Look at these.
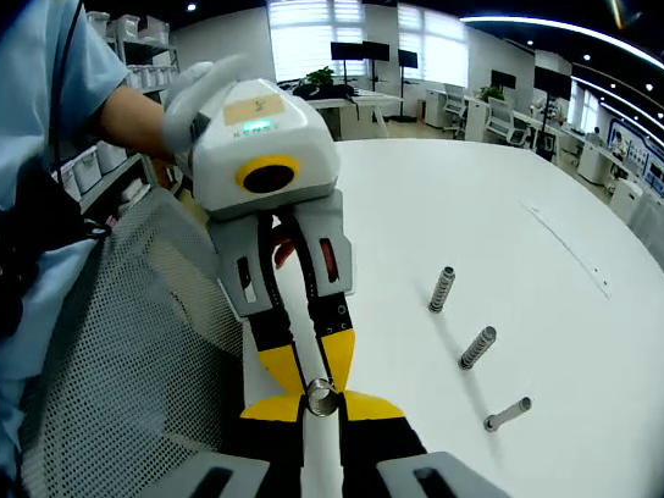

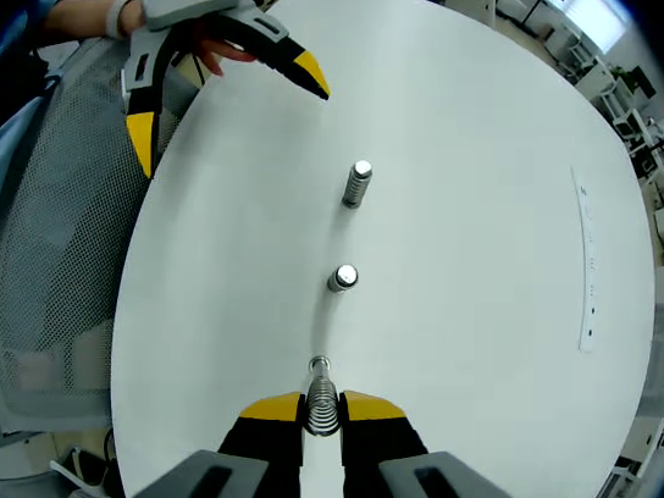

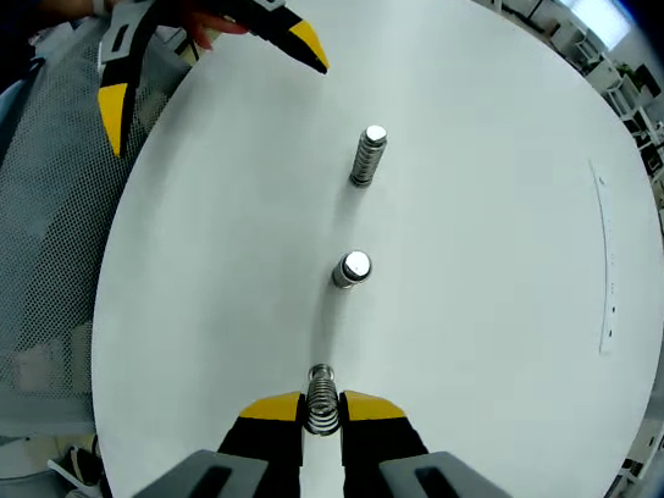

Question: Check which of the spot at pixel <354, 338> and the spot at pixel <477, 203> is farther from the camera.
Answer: the spot at pixel <477, 203>

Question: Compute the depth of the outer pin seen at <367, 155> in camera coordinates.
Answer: 152 millimetres

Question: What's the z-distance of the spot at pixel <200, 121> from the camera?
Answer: 200 millimetres

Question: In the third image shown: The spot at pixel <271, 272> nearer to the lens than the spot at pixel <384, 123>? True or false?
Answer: true

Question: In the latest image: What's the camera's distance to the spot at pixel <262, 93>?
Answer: 209 millimetres

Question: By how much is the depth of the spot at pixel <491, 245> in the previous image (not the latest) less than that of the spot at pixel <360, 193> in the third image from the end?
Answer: 253 millimetres

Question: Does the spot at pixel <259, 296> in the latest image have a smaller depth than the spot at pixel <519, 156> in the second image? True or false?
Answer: true

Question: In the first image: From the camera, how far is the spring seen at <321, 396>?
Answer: 113 millimetres

